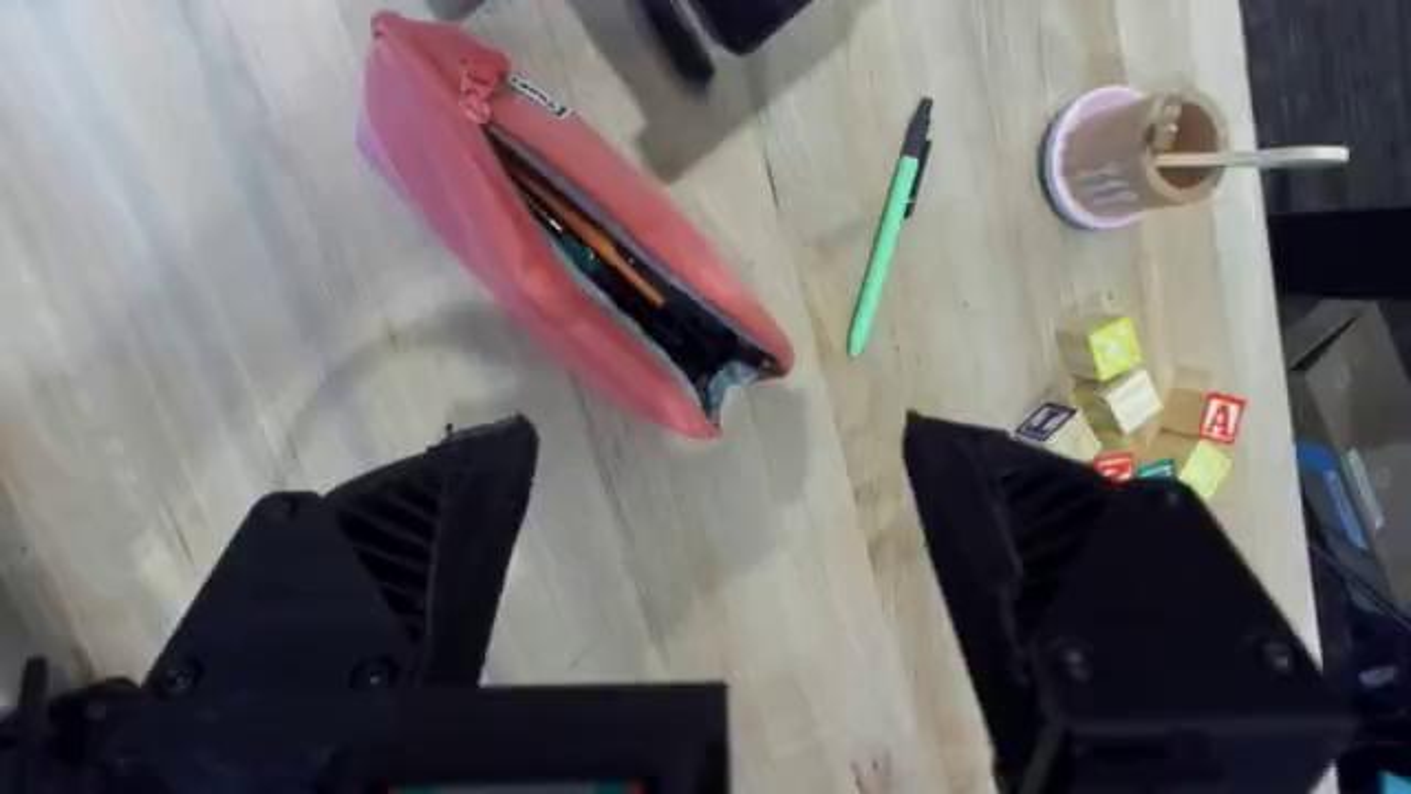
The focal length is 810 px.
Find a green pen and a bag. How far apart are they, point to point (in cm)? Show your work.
Green pen: pixel (905, 190), depth ≈ 44.5 cm
Bag: pixel (589, 256), depth ≈ 34.2 cm
Gap in the image plane ≈ 16.6 cm
Depth gap = 44.5 − 34.2 = 10.3 cm
Distance = √(gap in the image plane² + depth gap²) = √(16.6² + 10.3²) = 19.5 cm
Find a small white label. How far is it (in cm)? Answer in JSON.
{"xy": [532, 91], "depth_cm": 36.3}
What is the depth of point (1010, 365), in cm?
48.7
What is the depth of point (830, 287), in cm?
45.1
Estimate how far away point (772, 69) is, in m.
0.42
